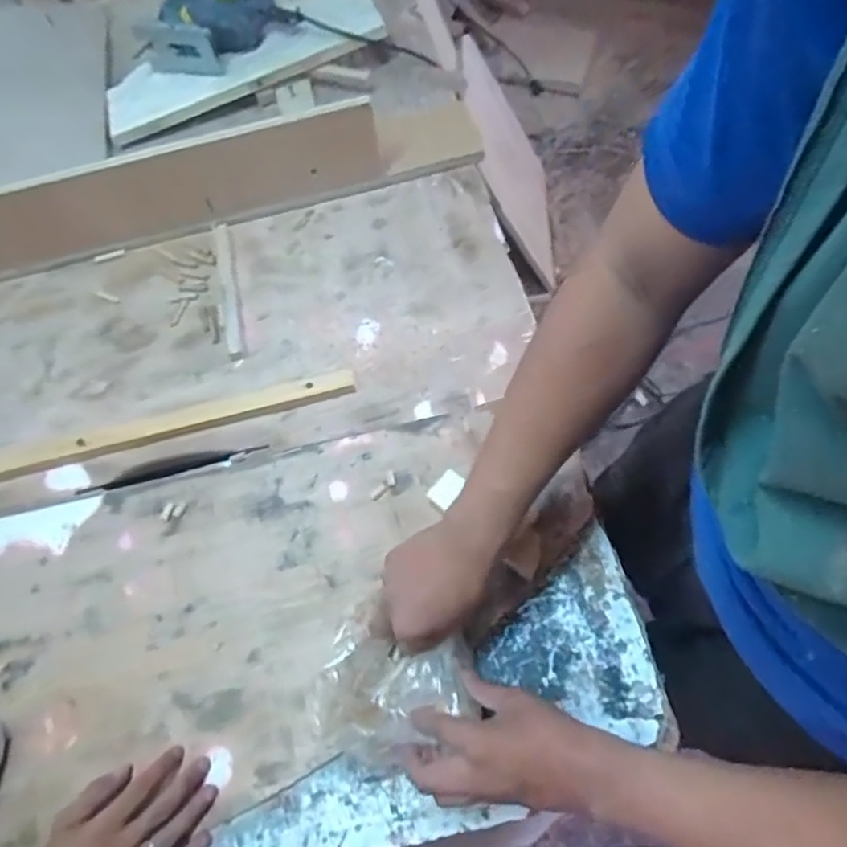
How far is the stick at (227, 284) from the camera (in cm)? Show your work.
Edge pixels: (222, 224), (236, 360)
Real size ~ 17.9 cm
Size in the image = sqrt((236 - 222)**2 + (360 - 224)**2) = 137 px
Focal length ~ 610 px
Distance = focal length * real size / size in the image = 610 * 17.9 / 137 = 79.7 cm
